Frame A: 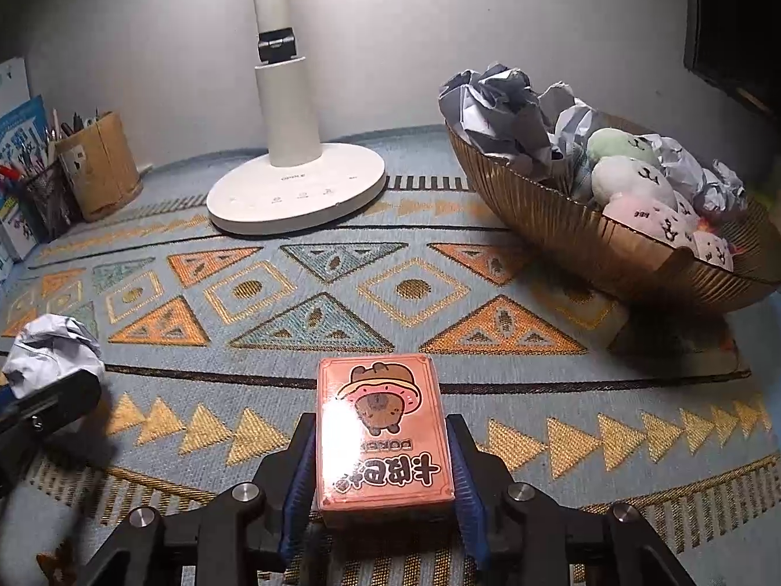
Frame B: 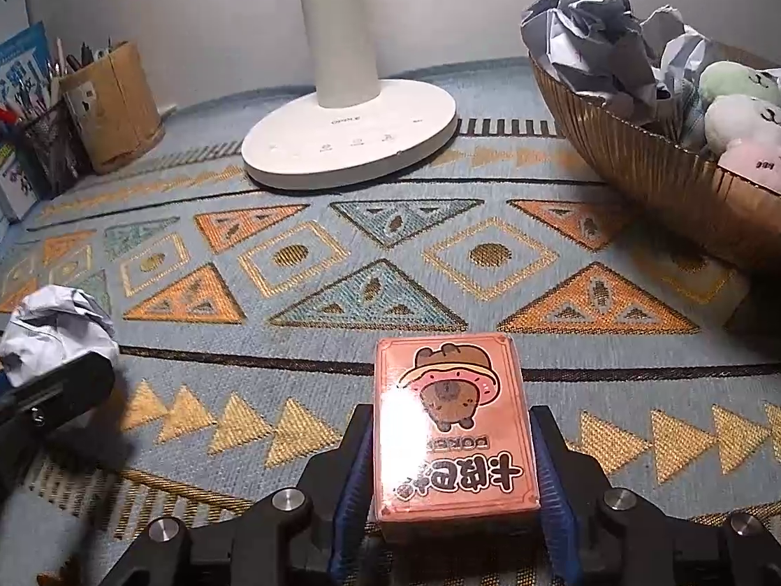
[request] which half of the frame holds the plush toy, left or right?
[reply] Right.
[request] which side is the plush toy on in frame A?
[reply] Right.
